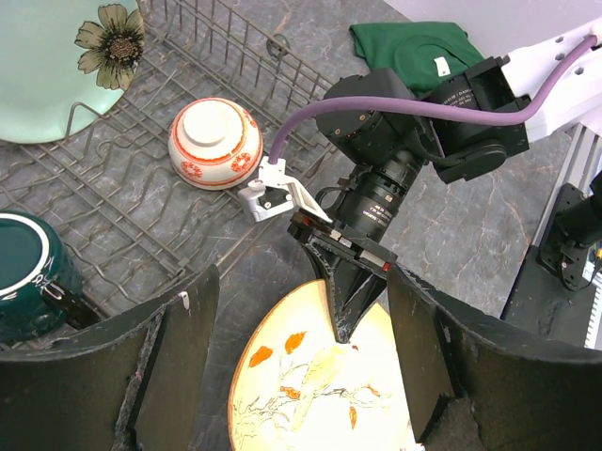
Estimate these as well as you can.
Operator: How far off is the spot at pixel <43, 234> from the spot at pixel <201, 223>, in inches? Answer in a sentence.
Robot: A string stretched from the spot at pixel <201, 223> to the spot at pixel <43, 234> would measure 6.5 in.
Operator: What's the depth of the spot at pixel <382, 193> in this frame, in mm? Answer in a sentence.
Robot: Measured from the camera, the spot at pixel <382, 193> is 335 mm away.
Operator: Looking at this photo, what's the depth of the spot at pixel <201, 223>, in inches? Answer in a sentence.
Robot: Seen from the camera, the spot at pixel <201, 223> lies at a depth of 16.9 in.
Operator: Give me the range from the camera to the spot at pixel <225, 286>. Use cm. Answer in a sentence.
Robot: The spot at pixel <225, 286> sits 40.2 cm from the camera.
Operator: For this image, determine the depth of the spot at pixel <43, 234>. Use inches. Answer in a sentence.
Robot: In this image, the depth of the spot at pixel <43, 234> is roughly 11.3 in.
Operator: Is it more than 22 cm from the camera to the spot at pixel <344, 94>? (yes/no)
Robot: yes
